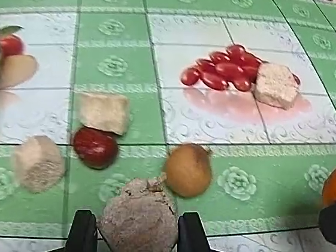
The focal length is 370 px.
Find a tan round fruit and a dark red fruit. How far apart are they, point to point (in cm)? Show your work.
Tan round fruit: pixel (187, 169), depth ≈ 18.8 cm
Dark red fruit: pixel (96, 146), depth ≈ 20.1 cm
Gap in the image plane ≈ 5.0 cm
Depth gap = 20.1 - 18.8 = 1.3 cm
Total distance = √(gap in the image plane² + depth gap²) = √(5.0² + 1.3²) = 5.2 cm
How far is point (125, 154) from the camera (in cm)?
21.8
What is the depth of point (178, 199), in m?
0.201
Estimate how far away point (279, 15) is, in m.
0.332
